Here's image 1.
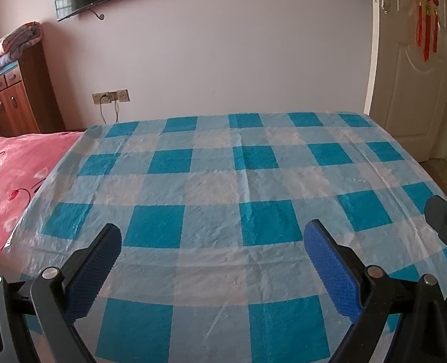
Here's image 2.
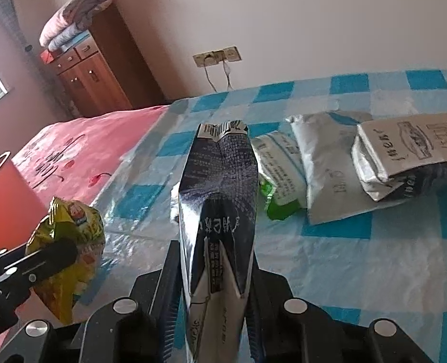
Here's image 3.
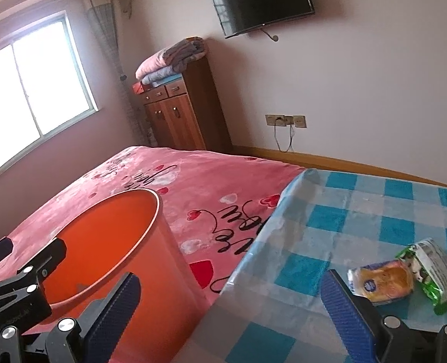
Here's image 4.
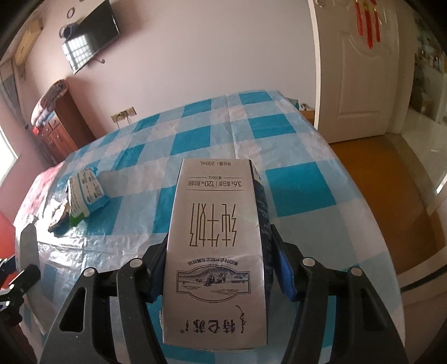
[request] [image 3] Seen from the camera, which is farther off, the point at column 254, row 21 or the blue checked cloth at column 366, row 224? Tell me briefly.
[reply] It would be the point at column 254, row 21.
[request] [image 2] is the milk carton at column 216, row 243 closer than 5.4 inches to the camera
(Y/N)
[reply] Y.
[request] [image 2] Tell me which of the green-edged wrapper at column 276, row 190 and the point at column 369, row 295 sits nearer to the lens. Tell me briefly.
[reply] The point at column 369, row 295 is the nearer one.
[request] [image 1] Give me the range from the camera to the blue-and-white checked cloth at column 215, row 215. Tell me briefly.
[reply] I'd estimate 9.4 inches.
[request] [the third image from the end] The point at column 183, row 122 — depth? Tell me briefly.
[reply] That's 18.4 inches.
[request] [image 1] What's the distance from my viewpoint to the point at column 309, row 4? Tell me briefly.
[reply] Roughly 36.8 inches from the viewpoint.
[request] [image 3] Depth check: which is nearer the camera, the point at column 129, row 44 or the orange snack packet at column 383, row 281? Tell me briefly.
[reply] Pretty sure it's the orange snack packet at column 383, row 281.
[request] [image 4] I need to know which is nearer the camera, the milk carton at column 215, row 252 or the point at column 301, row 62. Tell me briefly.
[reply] Going with the milk carton at column 215, row 252.
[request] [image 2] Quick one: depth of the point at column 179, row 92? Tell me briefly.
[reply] About 85.0 inches.
